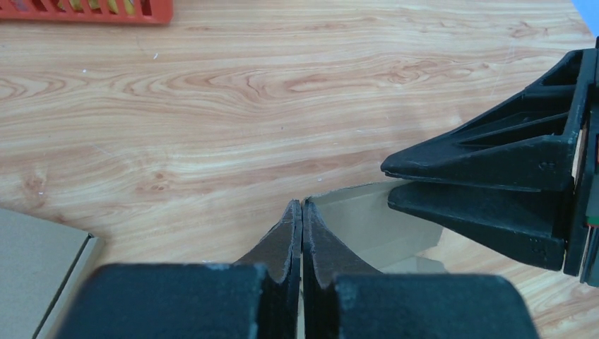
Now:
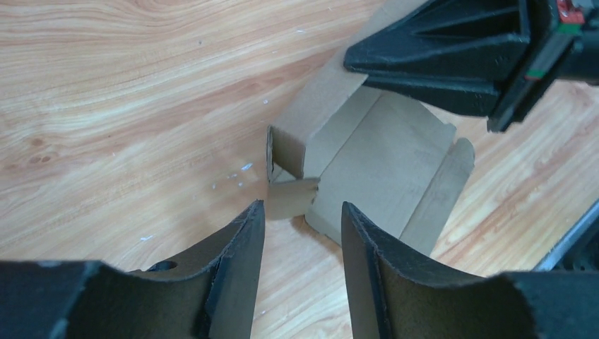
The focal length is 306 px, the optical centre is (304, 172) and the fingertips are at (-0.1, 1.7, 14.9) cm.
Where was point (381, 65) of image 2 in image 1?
[413, 169]
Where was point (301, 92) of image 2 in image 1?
[350, 178]
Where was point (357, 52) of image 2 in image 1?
[395, 158]
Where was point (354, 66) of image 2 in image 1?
[389, 171]
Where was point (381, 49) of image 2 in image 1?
[417, 156]
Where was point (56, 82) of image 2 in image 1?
[182, 139]
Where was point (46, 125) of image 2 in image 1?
[168, 166]
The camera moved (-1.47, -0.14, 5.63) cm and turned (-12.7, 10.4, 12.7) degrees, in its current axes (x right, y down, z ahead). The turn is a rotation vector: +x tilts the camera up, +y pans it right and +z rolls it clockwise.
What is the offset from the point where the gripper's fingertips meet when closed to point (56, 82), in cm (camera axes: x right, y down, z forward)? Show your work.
In image 1: (182, 139)
Lens distortion: small, but the parallax is too slight for a reliable depth
Depth by eye: about 19.0 cm
Right of the camera: about -15.7 cm
Down from the camera: about -5.6 cm
From the fingertips = (right, down, depth) - fingertips = (-15.7, -5.6, 19.0) - (-0.1, 1.7, 14.9) = (-15.6, -7.3, 4.1) cm
Would the fingertips close on that exact spot? no
